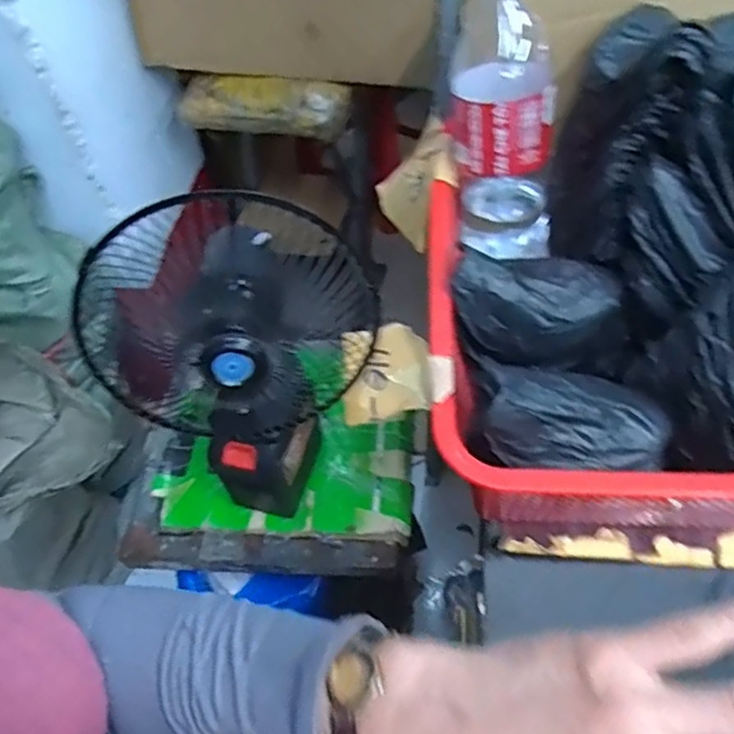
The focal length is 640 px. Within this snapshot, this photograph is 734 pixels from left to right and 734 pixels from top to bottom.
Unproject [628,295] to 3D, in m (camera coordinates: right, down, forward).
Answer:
(0.215, -0.058, 0.529)

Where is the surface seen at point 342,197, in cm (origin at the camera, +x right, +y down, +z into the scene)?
(-5.5, -38.2, 144.9)

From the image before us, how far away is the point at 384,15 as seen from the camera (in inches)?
44.54

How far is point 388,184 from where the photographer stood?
0.73m

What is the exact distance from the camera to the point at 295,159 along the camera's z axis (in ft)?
5.56

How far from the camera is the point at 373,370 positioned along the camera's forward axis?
541 mm

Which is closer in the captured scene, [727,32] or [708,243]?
[708,243]

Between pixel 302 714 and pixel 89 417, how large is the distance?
90.1 centimetres

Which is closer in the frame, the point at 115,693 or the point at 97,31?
the point at 115,693

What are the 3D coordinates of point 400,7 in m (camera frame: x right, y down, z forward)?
(0.058, -0.629, 1.126)

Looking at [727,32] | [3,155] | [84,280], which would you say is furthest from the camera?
[3,155]

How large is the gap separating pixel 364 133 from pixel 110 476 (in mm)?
887

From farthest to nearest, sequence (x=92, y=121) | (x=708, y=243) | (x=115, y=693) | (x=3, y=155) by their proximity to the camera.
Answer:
(x=92, y=121) → (x=3, y=155) → (x=708, y=243) → (x=115, y=693)

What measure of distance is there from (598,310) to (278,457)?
1.028 feet

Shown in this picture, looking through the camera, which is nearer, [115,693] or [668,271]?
[115,693]

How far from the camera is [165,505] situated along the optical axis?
28.38 inches

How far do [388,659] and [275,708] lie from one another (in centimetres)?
4.8

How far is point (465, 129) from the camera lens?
60.8 cm

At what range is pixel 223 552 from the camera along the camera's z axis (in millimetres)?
687

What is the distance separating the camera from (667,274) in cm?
50.6

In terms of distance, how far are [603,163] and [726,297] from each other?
0.20m

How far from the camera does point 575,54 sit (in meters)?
0.65

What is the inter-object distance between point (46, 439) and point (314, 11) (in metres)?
0.83
